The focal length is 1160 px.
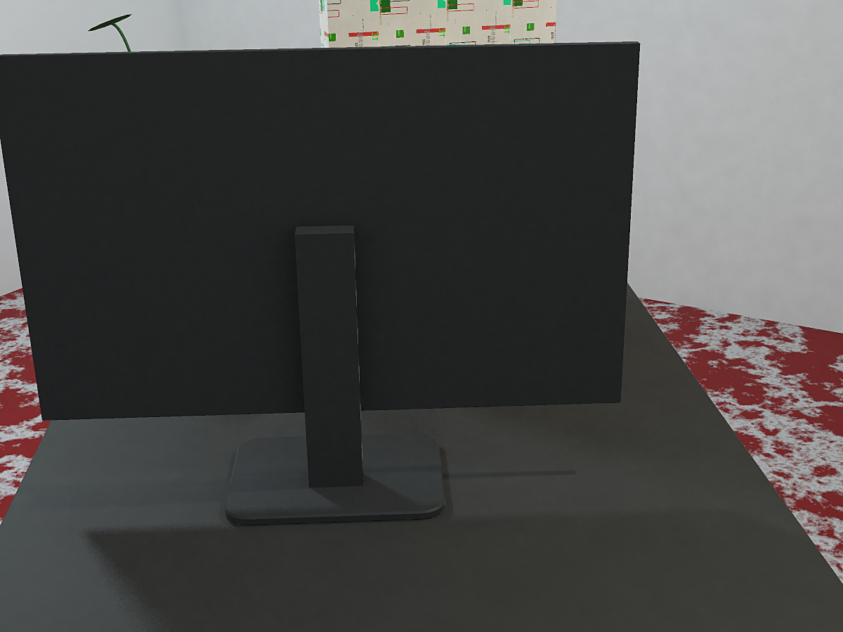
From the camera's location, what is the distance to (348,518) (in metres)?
1.139

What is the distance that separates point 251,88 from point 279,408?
1.064ft

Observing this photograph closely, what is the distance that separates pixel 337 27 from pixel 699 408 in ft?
2.050

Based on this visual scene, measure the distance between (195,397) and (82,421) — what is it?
0.251 meters

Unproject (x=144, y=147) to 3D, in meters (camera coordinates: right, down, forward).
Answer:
(-0.257, -0.156, 1.077)

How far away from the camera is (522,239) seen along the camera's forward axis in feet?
3.693

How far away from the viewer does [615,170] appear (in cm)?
110.4

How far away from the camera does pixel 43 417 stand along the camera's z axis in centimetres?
117.4

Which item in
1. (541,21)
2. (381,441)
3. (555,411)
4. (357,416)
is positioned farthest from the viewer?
(541,21)

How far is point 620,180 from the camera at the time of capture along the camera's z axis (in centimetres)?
110.8

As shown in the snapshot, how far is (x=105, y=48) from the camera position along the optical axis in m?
4.629

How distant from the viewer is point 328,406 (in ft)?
3.784

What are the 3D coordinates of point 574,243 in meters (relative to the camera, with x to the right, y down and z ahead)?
(0.148, -0.071, 1.129)

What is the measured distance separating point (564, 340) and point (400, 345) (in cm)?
16.5

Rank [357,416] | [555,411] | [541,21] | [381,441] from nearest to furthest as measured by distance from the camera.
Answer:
[357,416] < [381,441] < [555,411] < [541,21]

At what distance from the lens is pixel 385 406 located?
1.185 m

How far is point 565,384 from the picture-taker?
3.887ft

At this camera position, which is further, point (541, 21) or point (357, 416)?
point (541, 21)

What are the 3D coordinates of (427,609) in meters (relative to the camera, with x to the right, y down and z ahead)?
(0.005, 0.254, 1.008)

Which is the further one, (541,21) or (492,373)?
(541,21)

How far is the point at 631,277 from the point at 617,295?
3183 millimetres

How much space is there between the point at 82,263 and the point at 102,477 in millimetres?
250
